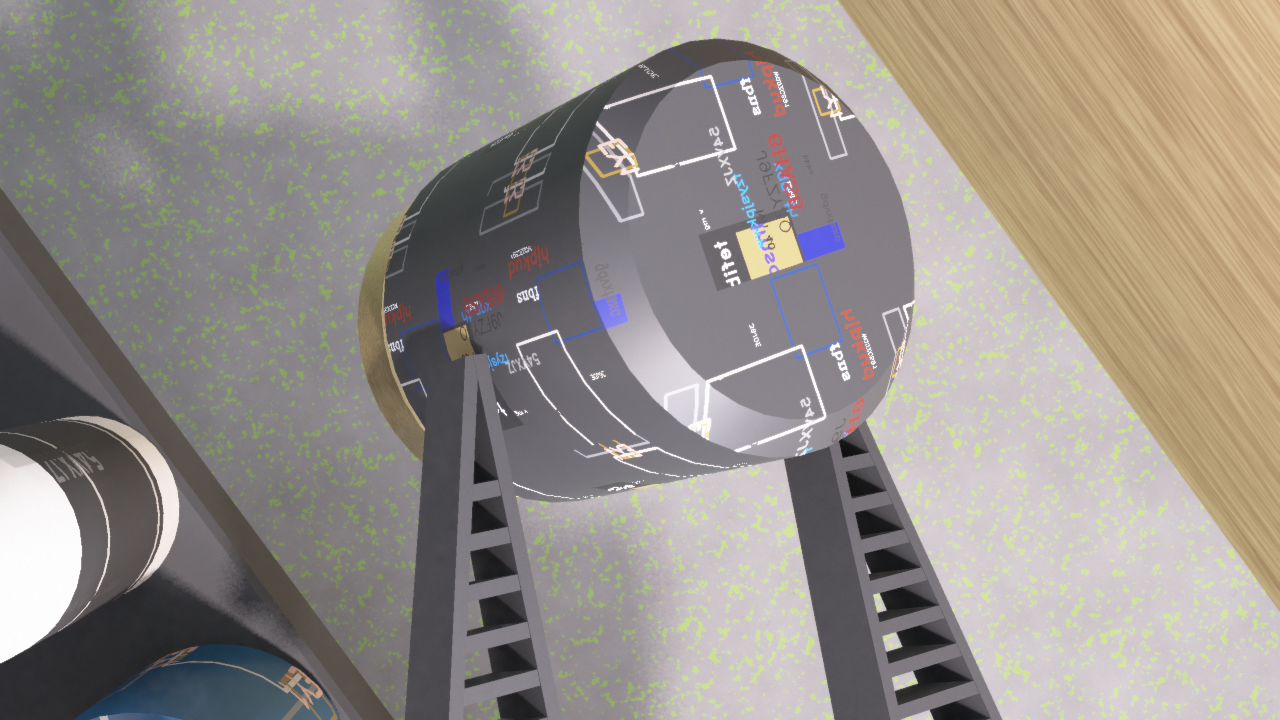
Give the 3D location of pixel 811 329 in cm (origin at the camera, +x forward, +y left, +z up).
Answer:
(32.1, -3.1, 0.5)

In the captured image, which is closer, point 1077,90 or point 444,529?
point 444,529

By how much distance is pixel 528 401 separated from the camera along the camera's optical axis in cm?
33.0

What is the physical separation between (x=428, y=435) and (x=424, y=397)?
0.022 m

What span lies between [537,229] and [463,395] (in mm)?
35

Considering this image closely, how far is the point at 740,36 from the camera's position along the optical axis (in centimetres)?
111.5

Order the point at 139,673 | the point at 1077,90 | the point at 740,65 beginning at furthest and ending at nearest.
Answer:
the point at 1077,90
the point at 139,673
the point at 740,65

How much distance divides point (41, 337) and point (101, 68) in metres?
0.714

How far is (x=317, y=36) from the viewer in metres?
1.115

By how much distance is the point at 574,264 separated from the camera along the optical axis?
11.99 inches

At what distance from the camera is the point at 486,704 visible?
1.128m

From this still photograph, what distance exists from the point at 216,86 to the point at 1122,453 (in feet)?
2.008

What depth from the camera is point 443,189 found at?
357 mm

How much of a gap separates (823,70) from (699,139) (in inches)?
32.30

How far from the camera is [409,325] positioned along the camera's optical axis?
1.155ft

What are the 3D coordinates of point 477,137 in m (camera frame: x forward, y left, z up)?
(1.117, 0.102, 0.139)

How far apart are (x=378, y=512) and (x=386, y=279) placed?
30.67 inches

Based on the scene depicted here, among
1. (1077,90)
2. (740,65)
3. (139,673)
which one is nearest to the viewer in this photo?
(740,65)

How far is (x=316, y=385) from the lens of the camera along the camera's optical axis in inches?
44.15

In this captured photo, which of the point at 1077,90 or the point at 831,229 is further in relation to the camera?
the point at 1077,90

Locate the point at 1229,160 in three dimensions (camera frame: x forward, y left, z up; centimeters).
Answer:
(67.3, -22.2, 7.5)

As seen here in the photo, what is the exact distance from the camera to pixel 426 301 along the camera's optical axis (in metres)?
0.346
